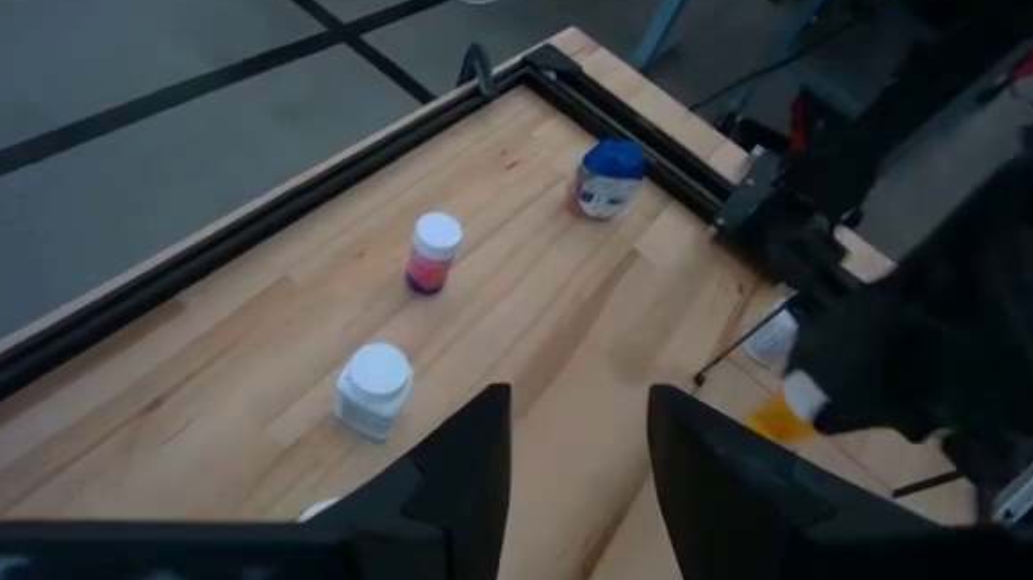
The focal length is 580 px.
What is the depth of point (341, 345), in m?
0.49
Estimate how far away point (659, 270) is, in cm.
65.4
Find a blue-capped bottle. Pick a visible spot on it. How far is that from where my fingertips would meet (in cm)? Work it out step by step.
Where the fingertips would meet: pixel (585, 415), depth: about 11.0 cm
Blue-capped bottle: pixel (612, 166), depth: about 59.8 cm
Ahead = object depth - fingertip depth = 59.8 - 11.0 = 48.8 cm
Right of the fingertips: about 7.3 cm
Down from the fingertips: about -17.2 cm
Total distance = sqrt(ahead^2 + right^2 + down^2) = sqrt(48.8^2 + 7.3^2 + (-17.2)^2) = 52.3 cm
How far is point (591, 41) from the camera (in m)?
0.86
